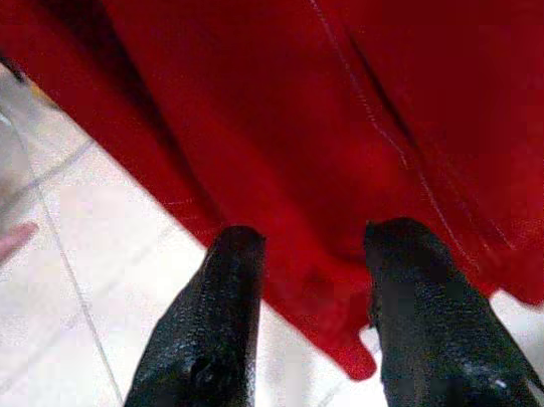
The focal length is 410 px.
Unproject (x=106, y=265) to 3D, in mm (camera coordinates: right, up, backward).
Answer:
(-389, -146, -947)

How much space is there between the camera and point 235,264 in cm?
7.7

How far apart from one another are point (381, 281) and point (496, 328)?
2.7 centimetres

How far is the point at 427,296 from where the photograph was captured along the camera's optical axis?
66mm

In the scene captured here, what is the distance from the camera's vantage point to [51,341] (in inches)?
36.22

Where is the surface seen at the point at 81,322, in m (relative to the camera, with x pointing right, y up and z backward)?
(-0.426, -0.266, -0.909)

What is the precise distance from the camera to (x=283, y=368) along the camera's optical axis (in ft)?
2.277

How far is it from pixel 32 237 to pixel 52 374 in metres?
0.419

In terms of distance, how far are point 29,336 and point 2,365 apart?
88mm

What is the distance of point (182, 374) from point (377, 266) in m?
0.047

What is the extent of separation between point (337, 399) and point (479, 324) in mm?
650

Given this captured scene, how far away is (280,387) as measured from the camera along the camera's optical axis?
0.682m

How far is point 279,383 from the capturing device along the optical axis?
2.250 ft

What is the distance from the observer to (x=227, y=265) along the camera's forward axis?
0.076 metres

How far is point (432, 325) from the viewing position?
0.203 feet

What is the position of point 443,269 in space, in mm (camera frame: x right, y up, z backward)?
(31, -12, -70)

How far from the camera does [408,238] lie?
0.083 metres
